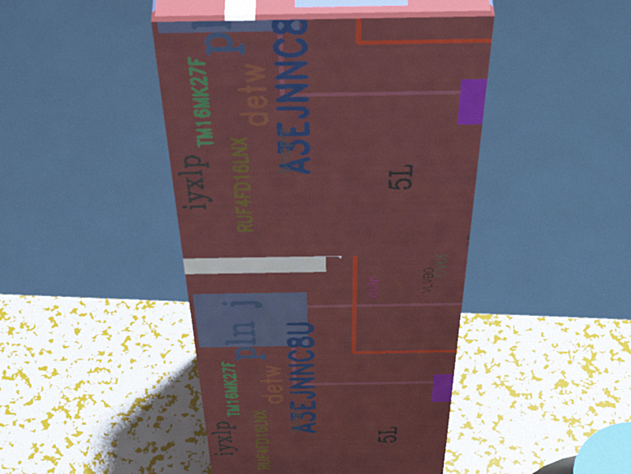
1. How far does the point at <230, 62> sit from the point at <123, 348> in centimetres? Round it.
About 21 centimetres apart.
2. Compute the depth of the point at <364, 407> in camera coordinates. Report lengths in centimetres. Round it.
Around 39 centimetres.
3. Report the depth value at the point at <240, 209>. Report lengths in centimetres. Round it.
Roughly 32 centimetres.
